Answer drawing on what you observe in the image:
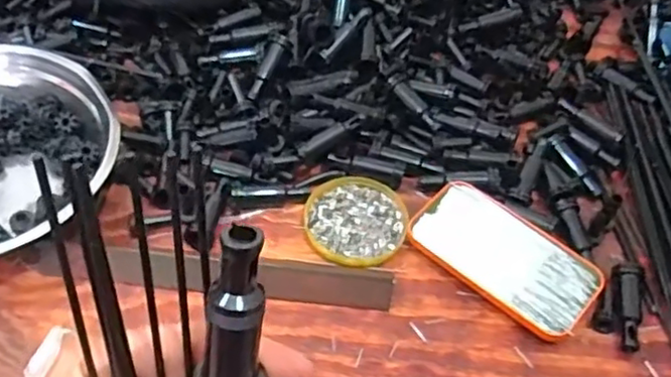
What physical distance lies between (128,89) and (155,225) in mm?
164

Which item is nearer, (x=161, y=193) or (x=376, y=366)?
(x=376, y=366)

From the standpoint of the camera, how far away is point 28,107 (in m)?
0.59

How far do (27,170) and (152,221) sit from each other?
0.426ft

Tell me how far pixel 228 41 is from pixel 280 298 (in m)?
0.28

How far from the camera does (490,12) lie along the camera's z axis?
0.69m

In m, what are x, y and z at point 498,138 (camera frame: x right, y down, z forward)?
(0.145, -0.044, 0.588)

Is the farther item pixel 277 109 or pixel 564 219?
pixel 277 109

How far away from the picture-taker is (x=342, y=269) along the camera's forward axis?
522 millimetres

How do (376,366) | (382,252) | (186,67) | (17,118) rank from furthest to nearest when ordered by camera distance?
(186,67) > (17,118) > (382,252) > (376,366)

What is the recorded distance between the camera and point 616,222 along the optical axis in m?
0.57

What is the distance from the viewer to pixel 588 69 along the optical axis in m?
0.68

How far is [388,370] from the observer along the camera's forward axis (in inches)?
18.52

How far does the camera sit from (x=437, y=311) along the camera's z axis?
0.50m

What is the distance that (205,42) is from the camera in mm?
655

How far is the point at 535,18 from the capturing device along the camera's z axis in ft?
2.38

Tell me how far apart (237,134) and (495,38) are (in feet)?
1.00

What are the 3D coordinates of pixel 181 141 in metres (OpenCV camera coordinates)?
(-0.136, -0.041, 0.583)

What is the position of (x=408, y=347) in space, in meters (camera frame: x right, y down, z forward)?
(0.053, 0.116, 0.481)

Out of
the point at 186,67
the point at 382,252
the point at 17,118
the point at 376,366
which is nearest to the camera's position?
the point at 376,366

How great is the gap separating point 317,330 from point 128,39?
36.4 cm

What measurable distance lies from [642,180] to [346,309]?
0.956ft

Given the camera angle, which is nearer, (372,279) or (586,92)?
(372,279)
